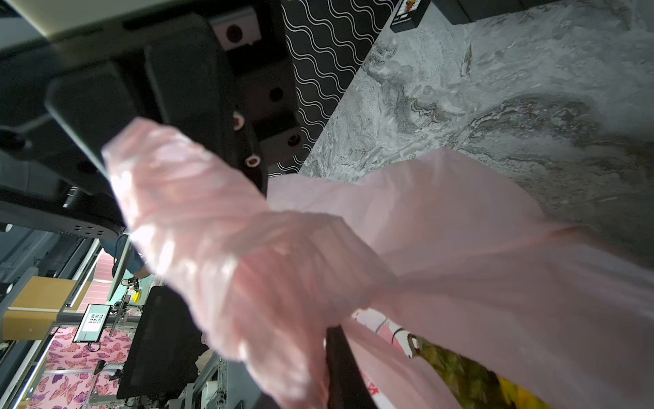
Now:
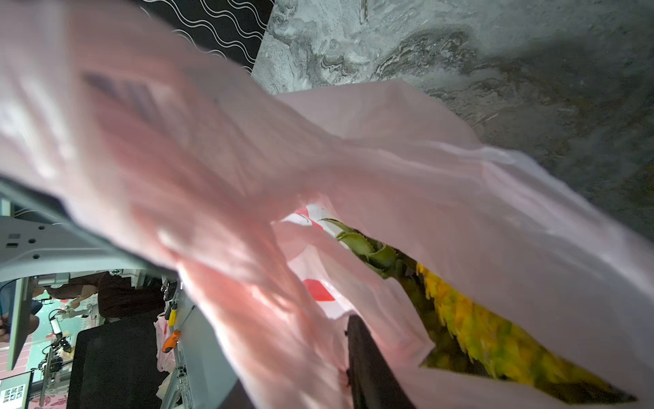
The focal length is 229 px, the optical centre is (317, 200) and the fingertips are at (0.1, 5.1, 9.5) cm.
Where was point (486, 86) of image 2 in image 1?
[606, 164]
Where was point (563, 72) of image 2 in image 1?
out of view
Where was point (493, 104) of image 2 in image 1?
[612, 186]
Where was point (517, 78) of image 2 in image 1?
[649, 164]
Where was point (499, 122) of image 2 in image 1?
[618, 207]
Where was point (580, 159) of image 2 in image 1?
out of view
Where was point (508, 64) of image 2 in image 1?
[638, 147]
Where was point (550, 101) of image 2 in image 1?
out of view
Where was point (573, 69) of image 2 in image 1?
out of view
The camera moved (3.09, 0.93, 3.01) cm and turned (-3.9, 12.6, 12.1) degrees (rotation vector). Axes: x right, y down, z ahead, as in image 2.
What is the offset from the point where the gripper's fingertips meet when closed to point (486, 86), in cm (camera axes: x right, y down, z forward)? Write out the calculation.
In image 1: (606, 164)
Lens distortion: small, but non-square pixels can throw off triangulation
Depth ≈ 22.0 cm
Right of the camera ≈ 16.4 cm
Down from the camera ≈ -10.3 cm
From the fingertips = (right, down, depth) - fingertips = (16.4, -10.3, 22.0) - (0.1, 5.1, 9.5) = (16.3, -15.4, 12.5) cm
Is that point where the fingertips would close? no
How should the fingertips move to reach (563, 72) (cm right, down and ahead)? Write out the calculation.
In image 1: out of view, so can't triangulate
Depth ≈ 18.4 cm
Right of the camera ≈ 19.9 cm
Down from the camera ≈ -9.6 cm
From the fingertips = (right, down, depth) - fingertips = (19.9, -9.6, 18.4) - (0.1, 5.1, 9.5) = (19.8, -14.7, 8.9) cm
Is that point where the fingertips would close? no
